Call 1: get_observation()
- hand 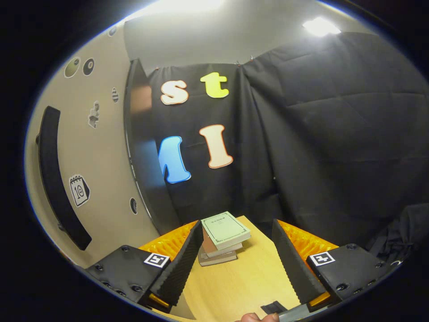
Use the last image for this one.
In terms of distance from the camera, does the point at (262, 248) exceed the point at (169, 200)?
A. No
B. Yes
A. No
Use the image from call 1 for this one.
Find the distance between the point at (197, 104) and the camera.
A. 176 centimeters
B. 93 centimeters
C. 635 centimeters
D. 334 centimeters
B. 93 centimeters
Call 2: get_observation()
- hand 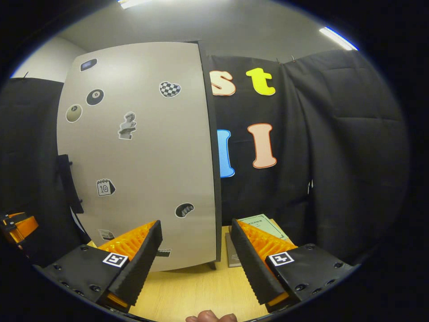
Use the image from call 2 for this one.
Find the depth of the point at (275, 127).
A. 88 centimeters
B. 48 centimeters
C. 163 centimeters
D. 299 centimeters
A. 88 centimeters
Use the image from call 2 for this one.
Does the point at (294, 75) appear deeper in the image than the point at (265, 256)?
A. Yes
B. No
A. Yes
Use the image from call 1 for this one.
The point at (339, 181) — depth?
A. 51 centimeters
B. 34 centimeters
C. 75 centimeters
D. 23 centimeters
A. 51 centimeters
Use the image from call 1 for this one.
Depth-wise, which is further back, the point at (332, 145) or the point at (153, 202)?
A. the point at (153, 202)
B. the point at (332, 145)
B. the point at (332, 145)
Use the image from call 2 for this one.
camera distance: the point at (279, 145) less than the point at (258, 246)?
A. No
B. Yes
A. No
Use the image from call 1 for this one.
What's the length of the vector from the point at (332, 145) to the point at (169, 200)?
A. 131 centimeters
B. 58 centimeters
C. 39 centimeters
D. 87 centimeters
D. 87 centimeters
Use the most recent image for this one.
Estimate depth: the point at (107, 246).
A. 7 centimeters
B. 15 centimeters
A. 7 centimeters
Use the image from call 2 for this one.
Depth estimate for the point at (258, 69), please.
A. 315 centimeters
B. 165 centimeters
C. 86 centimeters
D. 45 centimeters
C. 86 centimeters
